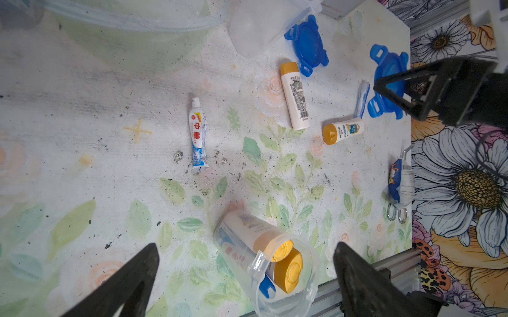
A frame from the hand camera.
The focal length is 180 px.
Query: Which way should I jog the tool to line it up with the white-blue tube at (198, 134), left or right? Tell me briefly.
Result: I'm going with left.
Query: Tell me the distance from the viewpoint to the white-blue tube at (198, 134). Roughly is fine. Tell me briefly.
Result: Roughly 10 in.
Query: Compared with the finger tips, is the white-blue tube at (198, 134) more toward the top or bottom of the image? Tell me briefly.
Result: The white-blue tube at (198, 134) is closer to the top edge than the finger tips.
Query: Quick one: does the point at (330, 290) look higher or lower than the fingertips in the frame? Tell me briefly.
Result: The point at (330, 290) is lower in the frame.
